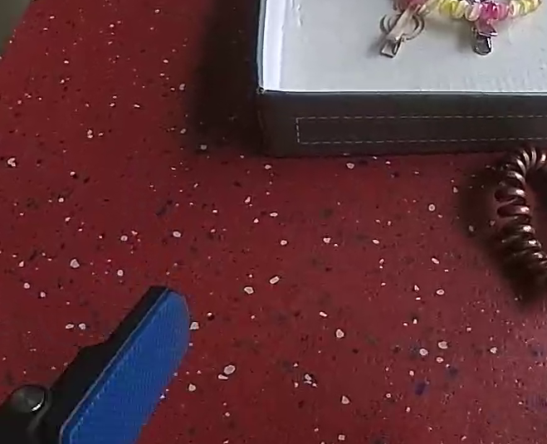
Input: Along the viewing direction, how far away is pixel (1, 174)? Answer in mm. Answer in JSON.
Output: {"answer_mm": 210}
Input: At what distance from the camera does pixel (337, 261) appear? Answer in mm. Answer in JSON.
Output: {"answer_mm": 174}
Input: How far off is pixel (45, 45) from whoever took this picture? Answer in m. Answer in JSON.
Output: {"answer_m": 0.25}
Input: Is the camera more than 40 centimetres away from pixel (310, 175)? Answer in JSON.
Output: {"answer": false}
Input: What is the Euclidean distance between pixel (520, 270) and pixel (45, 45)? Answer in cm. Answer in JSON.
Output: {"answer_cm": 25}
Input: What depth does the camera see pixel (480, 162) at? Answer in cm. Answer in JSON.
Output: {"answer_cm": 19}
